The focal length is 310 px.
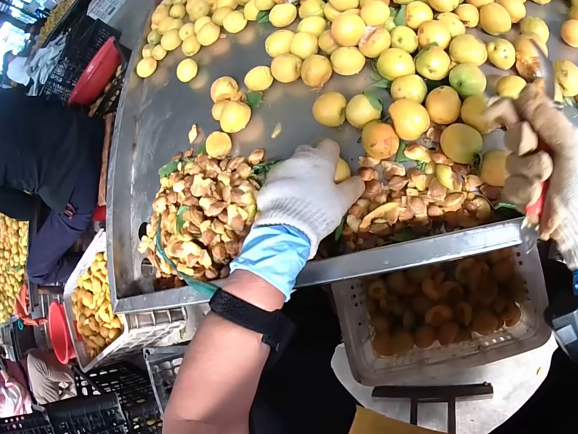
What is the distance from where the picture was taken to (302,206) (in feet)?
0.963

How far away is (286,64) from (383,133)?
21.1 cm

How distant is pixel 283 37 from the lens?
1.512ft

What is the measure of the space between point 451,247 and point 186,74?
23.70 inches

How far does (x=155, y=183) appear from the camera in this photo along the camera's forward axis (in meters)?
0.596

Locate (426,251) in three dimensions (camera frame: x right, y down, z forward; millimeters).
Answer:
(138, 34, 287)

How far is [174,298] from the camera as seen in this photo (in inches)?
17.65

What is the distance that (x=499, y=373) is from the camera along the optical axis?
57.1cm

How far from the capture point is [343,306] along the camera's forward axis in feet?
1.638

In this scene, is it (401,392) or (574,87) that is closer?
(574,87)

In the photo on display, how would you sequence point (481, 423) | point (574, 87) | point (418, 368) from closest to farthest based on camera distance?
point (574, 87)
point (418, 368)
point (481, 423)

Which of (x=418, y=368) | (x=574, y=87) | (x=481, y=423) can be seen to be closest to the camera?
(x=574, y=87)

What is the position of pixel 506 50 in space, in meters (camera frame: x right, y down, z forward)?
(0.273, -0.239, 0.292)

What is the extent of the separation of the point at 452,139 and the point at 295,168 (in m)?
0.180

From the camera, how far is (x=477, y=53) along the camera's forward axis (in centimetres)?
31.5

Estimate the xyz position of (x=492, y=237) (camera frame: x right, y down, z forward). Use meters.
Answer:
(0.200, 0.017, 0.256)

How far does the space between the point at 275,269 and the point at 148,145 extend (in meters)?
0.521

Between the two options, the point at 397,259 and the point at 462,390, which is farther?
the point at 462,390

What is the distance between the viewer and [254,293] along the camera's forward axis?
0.268 m

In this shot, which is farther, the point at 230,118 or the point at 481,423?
the point at 481,423

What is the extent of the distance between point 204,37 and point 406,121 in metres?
0.510

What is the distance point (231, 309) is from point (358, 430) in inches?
9.43

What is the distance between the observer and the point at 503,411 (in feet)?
1.775
